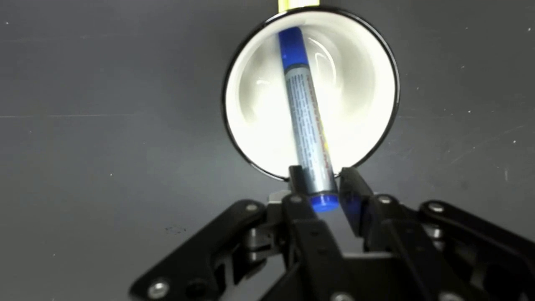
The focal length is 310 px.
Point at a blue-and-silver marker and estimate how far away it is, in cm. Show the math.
Position in the image: (307, 113)
Edge pixels: (292, 123), (319, 116)
Size in the image = sqrt((319 - 292)^2 + (123 - 116)^2) = 28 px
True size ≈ 1.7 cm
Depth = focal length * true size / size in the image = 310 * 1.7 / 28 = 18.8 cm
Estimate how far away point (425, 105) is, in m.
0.26
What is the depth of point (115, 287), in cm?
32.4
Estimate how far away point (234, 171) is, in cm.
28.0
